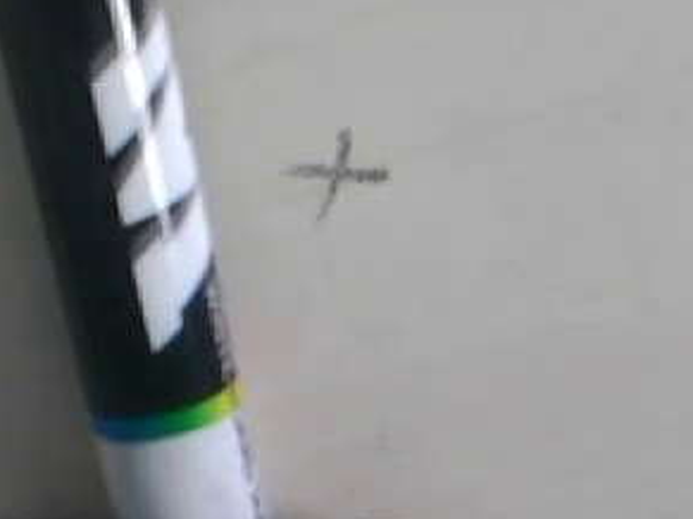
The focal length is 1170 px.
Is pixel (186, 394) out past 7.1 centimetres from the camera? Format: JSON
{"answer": true}
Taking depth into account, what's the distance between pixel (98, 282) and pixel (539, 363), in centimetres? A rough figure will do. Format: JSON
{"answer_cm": 5}
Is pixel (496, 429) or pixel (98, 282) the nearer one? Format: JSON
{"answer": "pixel (98, 282)"}
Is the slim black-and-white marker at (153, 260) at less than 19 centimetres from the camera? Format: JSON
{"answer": true}
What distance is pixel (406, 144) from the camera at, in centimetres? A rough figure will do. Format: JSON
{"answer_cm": 12}
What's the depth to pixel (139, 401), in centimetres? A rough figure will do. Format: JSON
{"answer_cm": 10}
